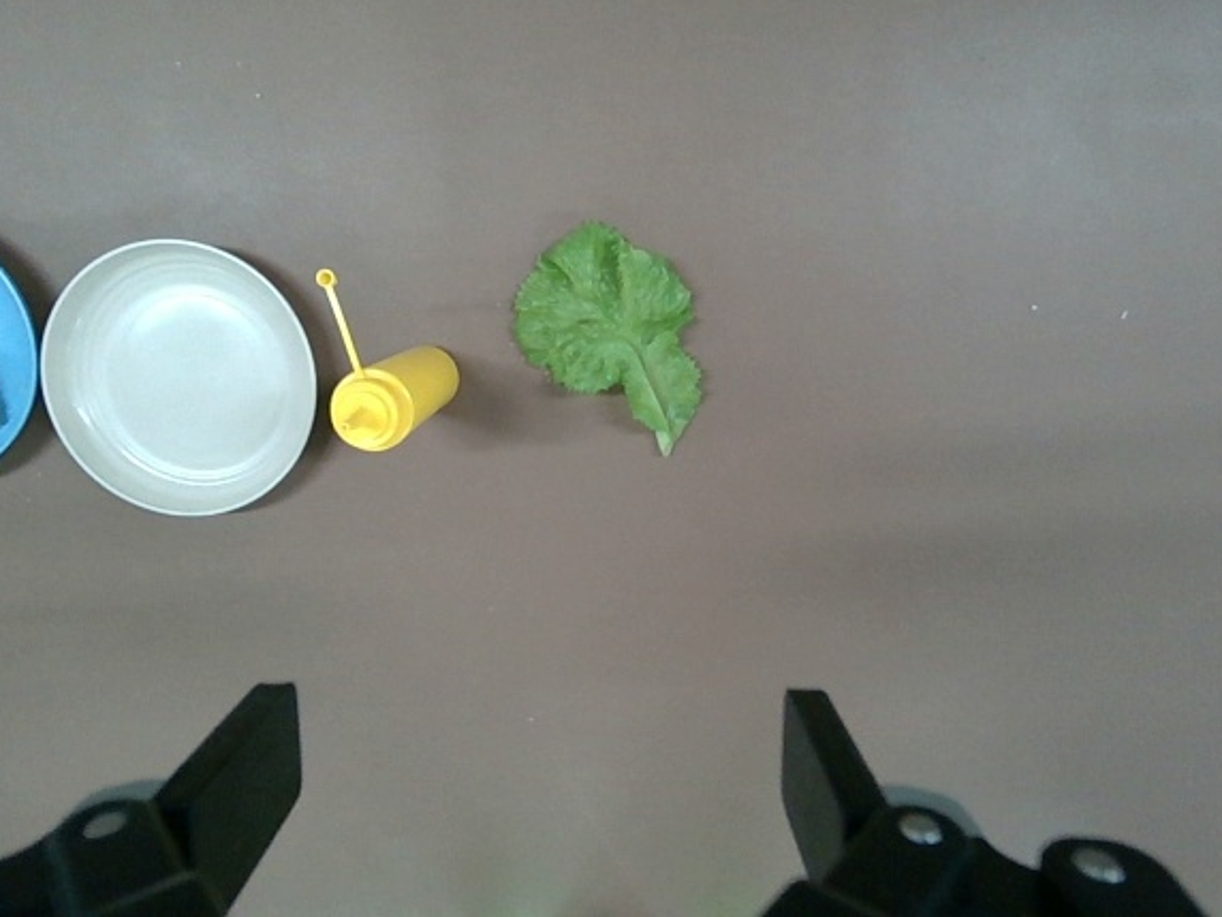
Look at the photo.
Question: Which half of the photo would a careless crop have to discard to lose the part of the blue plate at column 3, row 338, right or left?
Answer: Left.

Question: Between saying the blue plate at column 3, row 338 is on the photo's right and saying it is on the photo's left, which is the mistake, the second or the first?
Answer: The first.

